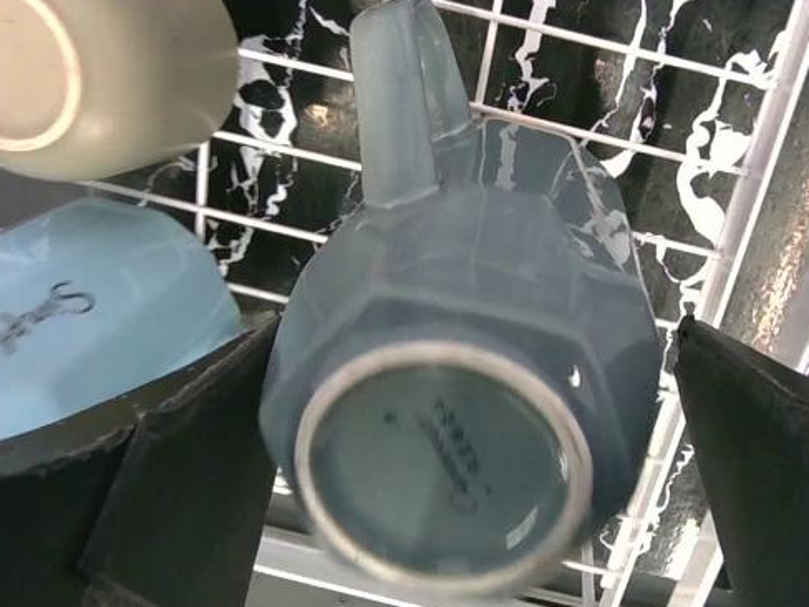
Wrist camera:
1. Width of the mug near (x=460, y=390) please. Use cm. Roughly is fine.
The width of the mug near (x=460, y=390) is 7 centimeters.
2. Work out how far the mug near (x=460, y=390) is from the camera's viewpoint. Use cm. Roughly is fine.
The distance from the camera to the mug near (x=460, y=390) is 10 centimeters.
